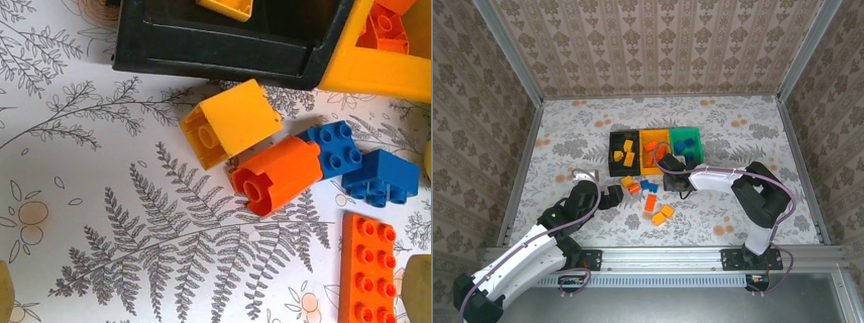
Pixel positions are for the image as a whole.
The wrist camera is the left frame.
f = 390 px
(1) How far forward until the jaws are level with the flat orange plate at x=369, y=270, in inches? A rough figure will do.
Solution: Around 4 inches
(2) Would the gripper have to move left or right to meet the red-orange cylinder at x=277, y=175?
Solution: Right
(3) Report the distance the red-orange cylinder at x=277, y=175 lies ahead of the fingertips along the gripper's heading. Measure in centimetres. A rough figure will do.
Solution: Around 10 centimetres
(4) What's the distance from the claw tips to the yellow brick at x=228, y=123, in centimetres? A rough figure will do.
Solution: Around 11 centimetres
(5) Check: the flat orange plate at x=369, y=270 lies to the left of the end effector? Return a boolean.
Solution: False
